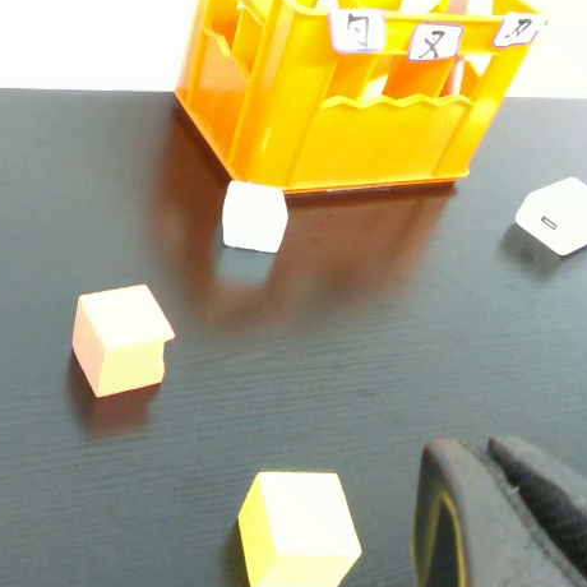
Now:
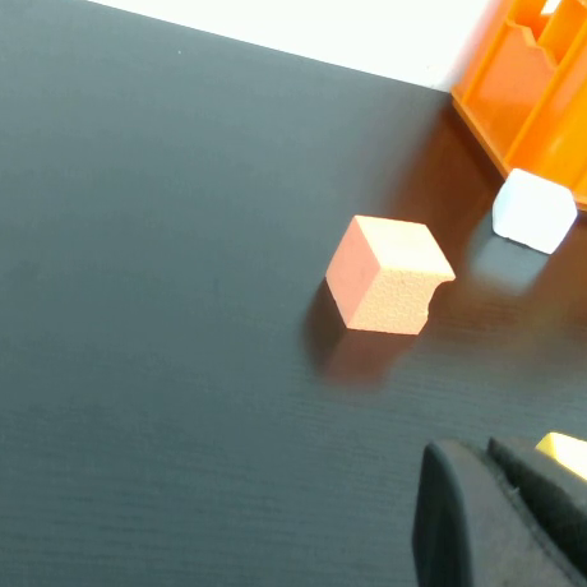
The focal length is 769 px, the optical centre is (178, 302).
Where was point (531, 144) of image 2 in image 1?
[245, 146]
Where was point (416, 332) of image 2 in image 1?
[159, 380]
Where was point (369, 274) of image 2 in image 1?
[99, 354]
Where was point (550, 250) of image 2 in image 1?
[275, 249]
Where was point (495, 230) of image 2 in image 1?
[225, 242]
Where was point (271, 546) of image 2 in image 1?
out of view
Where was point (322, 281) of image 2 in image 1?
[71, 352]
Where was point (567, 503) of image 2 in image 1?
on the gripper
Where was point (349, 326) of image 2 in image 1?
[98, 395]
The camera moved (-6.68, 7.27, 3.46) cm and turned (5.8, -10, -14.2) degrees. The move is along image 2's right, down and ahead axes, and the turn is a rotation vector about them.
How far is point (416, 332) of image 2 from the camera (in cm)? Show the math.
Match in image 1: (159, 380)
Lens distortion: small
With the camera's turn undone = (159, 380) rotated by (-5.8, 10, 14.2) degrees = (265, 470)
Shift in x = 265 - 416 = -151 px
Pixels from centre = 265 - 178 = 87 px
Depth = (focal length * move right - pixels from centre * move ahead) / shift = (769 * (-6.68) - 87 * 3.46) / (-151) = (-5136.92 - 301.02) / (-151) = -5437.94 / (-151) = 36.0 cm
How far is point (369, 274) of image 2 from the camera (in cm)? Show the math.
Match in image 1: (99, 354)
Lens distortion: small
With the camera's turn undone = (99, 354) rotated by (-5.8, 10, 14.2) degrees = (212, 427)
Shift in x = 212 - 369 = -157 px
Pixels from centre = 212 - 178 = 34 px
Depth = (focal length * move right - pixels from centre * move ahead) / shift = (769 * (-6.68) - 34 * 3.46) / (-157) = (-5136.92 - 117.64) / (-157) = -5254.56 / (-157) = 33.5 cm
